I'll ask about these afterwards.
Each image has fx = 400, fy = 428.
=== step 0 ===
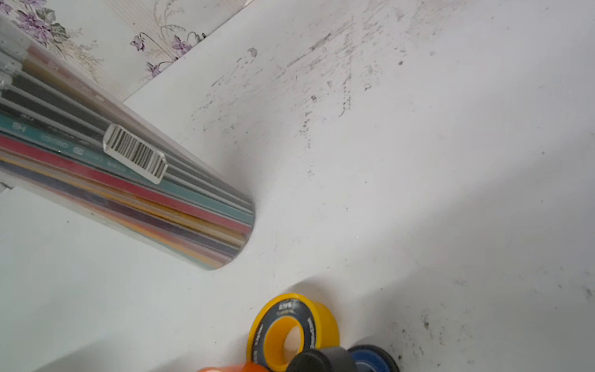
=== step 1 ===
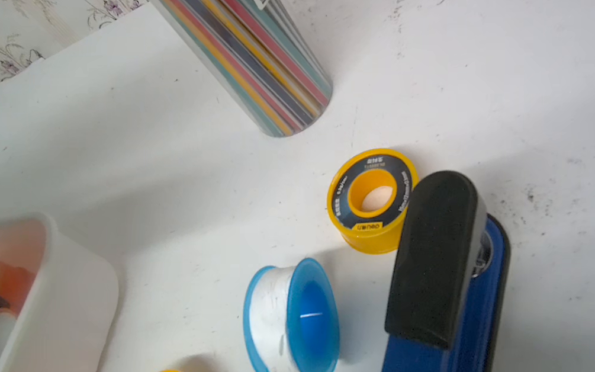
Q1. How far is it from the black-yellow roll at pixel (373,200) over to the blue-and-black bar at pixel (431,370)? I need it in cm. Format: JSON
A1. {"estimate_cm": 10.4}

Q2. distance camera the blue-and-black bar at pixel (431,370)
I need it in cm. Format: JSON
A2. {"estimate_cm": 13.2}

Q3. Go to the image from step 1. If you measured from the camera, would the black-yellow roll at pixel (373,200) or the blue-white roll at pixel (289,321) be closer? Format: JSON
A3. {"estimate": "blue-white roll"}

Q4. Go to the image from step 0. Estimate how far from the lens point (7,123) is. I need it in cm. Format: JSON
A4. {"estimate_cm": 20.6}

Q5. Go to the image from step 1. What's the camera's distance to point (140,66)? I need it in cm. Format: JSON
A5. {"estimate_cm": 48.9}

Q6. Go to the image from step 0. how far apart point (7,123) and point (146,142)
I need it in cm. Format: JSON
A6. {"estimate_cm": 6.7}

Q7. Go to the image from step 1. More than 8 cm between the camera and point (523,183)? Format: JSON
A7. {"estimate": true}

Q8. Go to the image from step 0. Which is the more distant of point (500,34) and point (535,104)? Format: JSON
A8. {"estimate": "point (500,34)"}

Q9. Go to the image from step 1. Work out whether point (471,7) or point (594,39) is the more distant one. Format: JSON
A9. {"estimate": "point (471,7)"}

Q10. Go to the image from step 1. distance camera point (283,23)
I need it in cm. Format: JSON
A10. {"estimate_cm": 25.7}

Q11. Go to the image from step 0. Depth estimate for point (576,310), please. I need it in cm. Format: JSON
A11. {"estimate_cm": 16.7}

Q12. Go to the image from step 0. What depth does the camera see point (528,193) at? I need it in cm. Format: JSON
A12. {"estimate_cm": 20.3}

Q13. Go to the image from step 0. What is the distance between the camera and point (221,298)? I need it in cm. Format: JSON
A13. {"estimate_cm": 30.3}

